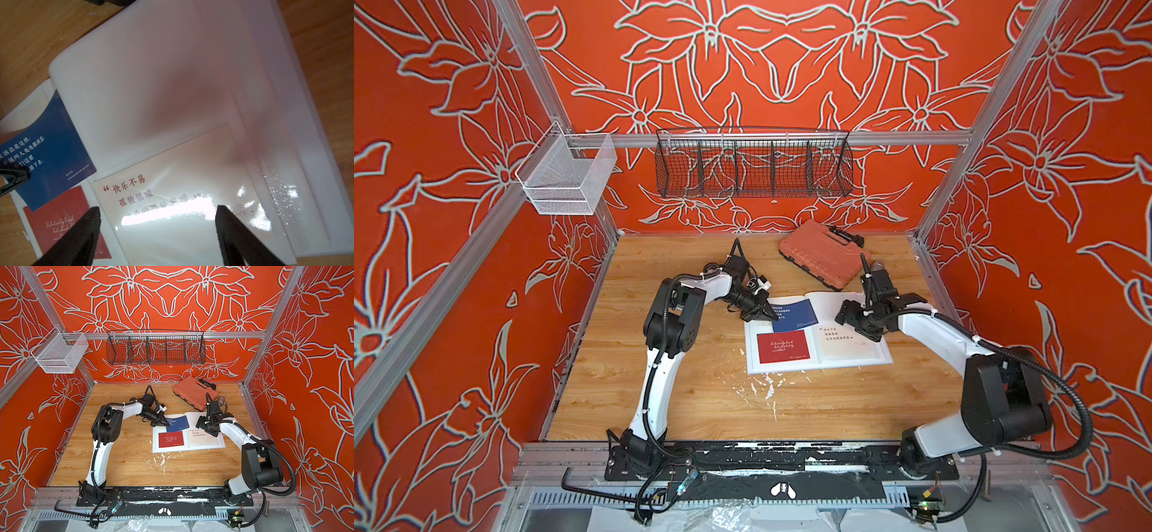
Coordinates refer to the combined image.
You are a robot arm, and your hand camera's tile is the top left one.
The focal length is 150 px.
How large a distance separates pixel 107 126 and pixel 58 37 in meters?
0.122

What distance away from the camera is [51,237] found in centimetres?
20.8

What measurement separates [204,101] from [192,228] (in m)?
0.115

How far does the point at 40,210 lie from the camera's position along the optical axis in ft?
0.664

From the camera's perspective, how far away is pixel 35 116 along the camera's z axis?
0.171 meters

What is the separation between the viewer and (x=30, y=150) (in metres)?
0.180

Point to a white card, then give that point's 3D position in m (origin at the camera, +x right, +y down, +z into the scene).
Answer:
[169,171], at (-0.008, 0.034, 0.144)

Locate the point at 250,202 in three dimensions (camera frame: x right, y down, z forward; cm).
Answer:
(6.4, 5.7, 14.1)

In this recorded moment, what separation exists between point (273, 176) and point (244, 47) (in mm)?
103

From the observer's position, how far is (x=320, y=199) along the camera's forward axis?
135mm

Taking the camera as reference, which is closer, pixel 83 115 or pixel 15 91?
pixel 83 115

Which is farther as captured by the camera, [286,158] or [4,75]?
[4,75]

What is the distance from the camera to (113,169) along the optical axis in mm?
155

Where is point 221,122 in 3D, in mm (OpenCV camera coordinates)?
(37, -8, 135)

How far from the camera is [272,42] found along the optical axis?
12.3 centimetres

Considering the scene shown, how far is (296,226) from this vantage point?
0.140 meters

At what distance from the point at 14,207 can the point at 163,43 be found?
0.351m

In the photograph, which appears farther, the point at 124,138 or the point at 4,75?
the point at 4,75
